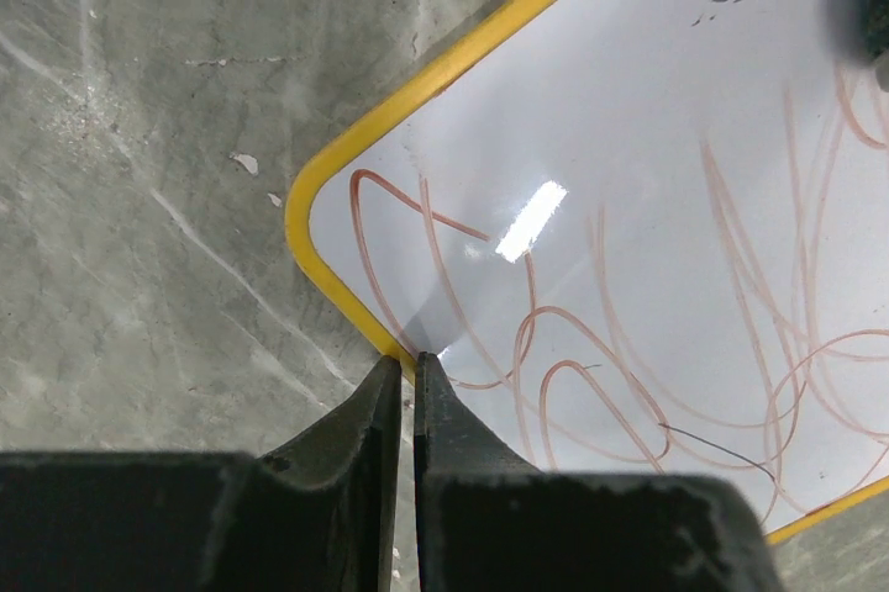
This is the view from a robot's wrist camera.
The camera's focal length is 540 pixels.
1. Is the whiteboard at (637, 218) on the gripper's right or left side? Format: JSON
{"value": "right"}
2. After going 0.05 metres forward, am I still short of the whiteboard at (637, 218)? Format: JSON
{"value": false}
